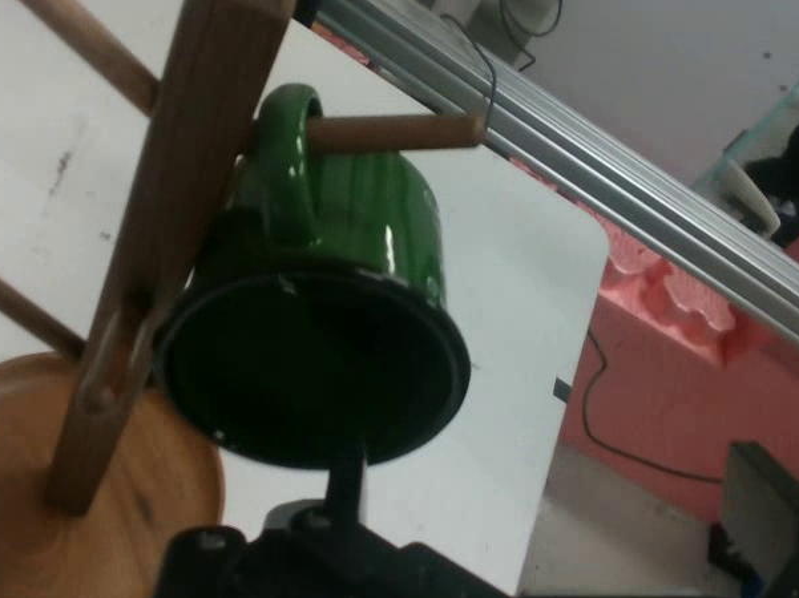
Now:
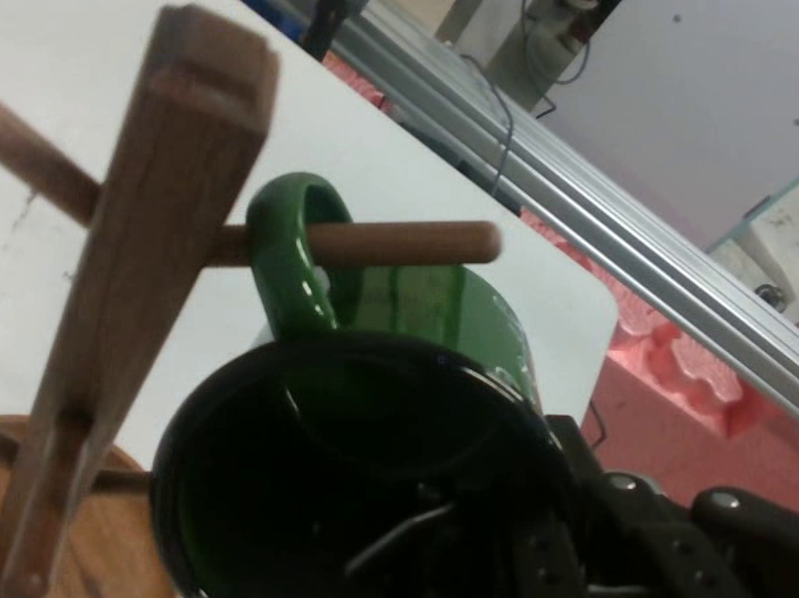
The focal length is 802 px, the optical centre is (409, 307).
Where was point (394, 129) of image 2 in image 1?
[383, 85]
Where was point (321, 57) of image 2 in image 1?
[309, 26]
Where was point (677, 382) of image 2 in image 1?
[671, 315]
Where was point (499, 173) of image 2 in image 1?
[486, 126]
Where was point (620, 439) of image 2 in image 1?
[621, 376]
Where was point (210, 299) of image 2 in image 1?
hidden
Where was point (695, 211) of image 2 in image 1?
[677, 151]
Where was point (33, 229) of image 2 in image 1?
[68, 196]
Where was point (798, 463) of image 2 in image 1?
[792, 383]
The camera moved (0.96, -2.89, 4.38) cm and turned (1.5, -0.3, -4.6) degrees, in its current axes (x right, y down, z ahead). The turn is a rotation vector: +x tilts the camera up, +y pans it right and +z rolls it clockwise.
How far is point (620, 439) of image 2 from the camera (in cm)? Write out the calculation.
Match in image 1: (621, 376)
Lens distortion: small
With the camera's turn undone = (621, 376) rotated by (-1.5, 0.3, 4.6) degrees = (619, 414)
Shift in y = 414 - 439 = -25 px
Pixels from centre = 414 - 307 = 107 px
Depth = (focal length · move down - pixels from centre · move ahead) / shift = (802 · (-2.89) - 107 · 4.38) / (-25) = (-2317.78 - 468.66) / (-25) = -2786.44 / (-25) = 111.5 cm
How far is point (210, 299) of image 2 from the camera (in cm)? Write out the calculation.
Match in image 1: hidden, so can't triangulate
Depth ≈ 50.4 cm
